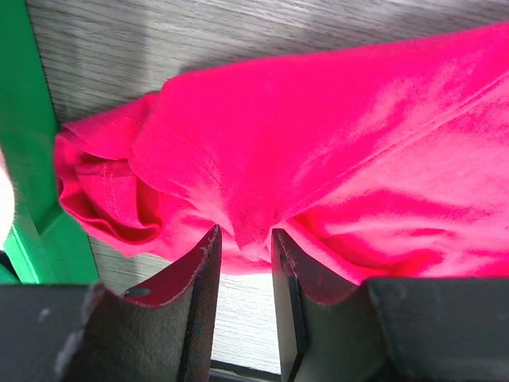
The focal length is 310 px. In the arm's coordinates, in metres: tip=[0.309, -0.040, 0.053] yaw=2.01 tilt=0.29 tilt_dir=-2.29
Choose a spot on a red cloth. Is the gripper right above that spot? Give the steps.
Red cloth: pixel (368, 150)
Where the gripper would land: (249, 225)
Offset right in the image: about 0.051 m
Offset up in the image: about 0.038 m
Image right, in the arm's axes = (cos(yaw), sin(yaw)) = (cos(2.01), sin(2.01)) = (-0.425, 0.905)
Image up, in the arm's axes = (-sin(yaw), cos(yaw)) = (-0.905, -0.425)
Move = offset right * image right + offset up * image up = 0.051 * (-0.425, 0.905) + 0.038 * (-0.905, -0.425) = (-0.056, 0.030) m
Goal = tip + move = (0.309, -0.040) + (-0.056, 0.030) = (0.253, -0.010) m
Length of the move = sqrt((-0.056)^2 + 0.030^2) = 0.064 m
Lined up (within 0.02 m)? 0.064 >= 0.02, so no
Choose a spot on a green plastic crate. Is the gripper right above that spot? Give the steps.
Green plastic crate: pixel (46, 244)
Where the gripper would land: (249, 225)
Offset right in the image: about -0.110 m
Offset up in the image: about -0.019 m
Image right, in the arm's axes = (cos(yaw), sin(yaw)) = (cos(2.01), sin(2.01)) = (-0.425, 0.905)
Image up, in the arm's axes = (-sin(yaw), cos(yaw)) = (-0.905, -0.425)
Move = offset right * image right + offset up * image up = -0.110 * (-0.425, 0.905) + (-0.019) * (-0.905, -0.425) = (0.064, -0.091) m
Goal = tip + move = (0.309, -0.040) + (0.064, -0.091) = (0.373, -0.131) m
Length of the move = sqrt(0.064^2 + (-0.091)^2) = 0.111 m
Lined up (within 0.02 m)? 0.111 >= 0.02, so no
